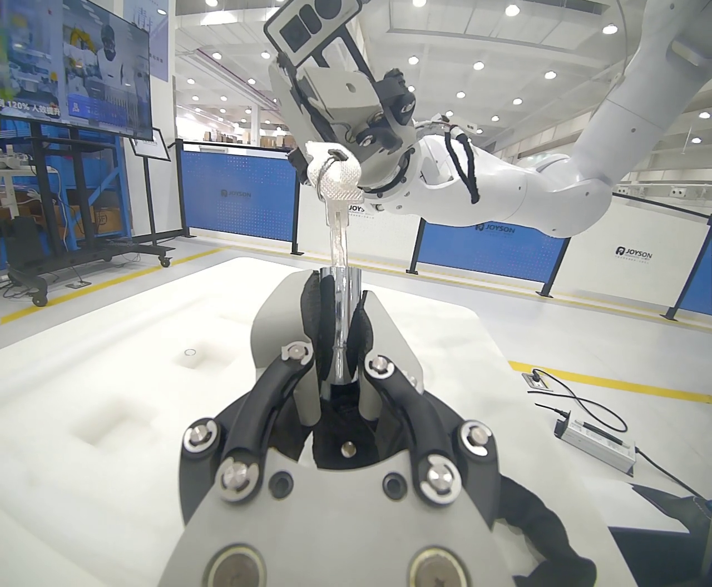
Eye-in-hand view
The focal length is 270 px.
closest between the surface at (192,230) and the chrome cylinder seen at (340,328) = The chrome cylinder seen at (340,328).
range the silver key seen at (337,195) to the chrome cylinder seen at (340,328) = 5.7 centimeters.
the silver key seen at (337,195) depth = 11.5 centimeters.
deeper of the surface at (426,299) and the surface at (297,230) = The surface at (297,230).
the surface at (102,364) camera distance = 22.2 centimeters.
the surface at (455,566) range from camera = 4.7 centimeters.
